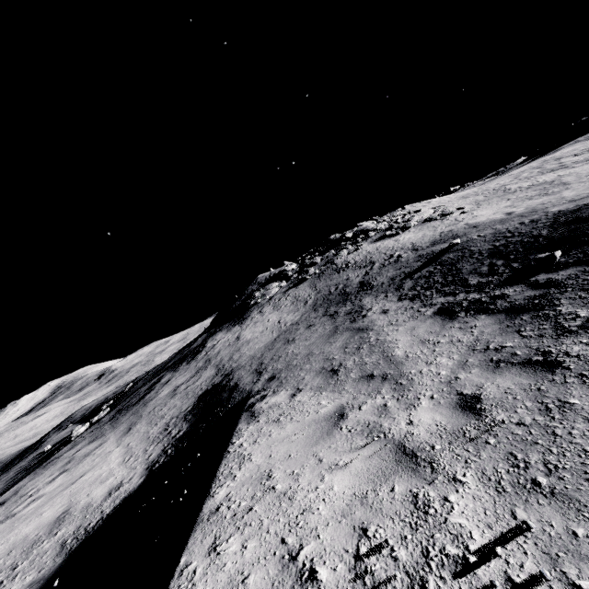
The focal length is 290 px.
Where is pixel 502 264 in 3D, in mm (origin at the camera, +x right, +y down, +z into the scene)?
(6172, -889, 8758)

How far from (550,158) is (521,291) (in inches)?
1507

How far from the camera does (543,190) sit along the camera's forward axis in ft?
52.6

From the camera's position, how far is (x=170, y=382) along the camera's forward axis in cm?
1516

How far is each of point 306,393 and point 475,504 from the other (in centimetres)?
458

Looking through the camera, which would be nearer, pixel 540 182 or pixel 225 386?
pixel 225 386

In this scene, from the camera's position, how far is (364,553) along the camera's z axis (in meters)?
2.23

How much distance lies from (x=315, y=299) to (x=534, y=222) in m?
10.3

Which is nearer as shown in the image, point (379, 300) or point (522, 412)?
point (522, 412)

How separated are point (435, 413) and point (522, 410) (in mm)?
954

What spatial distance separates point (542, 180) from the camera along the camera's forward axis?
62.2ft

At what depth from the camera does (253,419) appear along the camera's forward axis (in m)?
6.25

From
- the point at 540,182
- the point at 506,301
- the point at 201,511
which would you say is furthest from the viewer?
the point at 540,182

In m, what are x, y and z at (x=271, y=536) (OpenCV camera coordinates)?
(-0.21, 2.21, 2.69)

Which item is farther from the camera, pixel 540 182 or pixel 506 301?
pixel 540 182

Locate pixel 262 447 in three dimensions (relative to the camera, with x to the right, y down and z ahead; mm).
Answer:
(-502, 2425, 4660)

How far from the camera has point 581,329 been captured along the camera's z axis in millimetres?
3975

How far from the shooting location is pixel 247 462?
435 cm

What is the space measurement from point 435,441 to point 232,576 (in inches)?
92.3

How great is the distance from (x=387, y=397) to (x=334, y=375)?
6.88 ft

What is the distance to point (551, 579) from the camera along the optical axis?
5.61 feet

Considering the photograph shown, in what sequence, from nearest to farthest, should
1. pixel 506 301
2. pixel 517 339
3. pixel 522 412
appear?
pixel 522 412
pixel 517 339
pixel 506 301

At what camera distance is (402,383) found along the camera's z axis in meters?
5.01
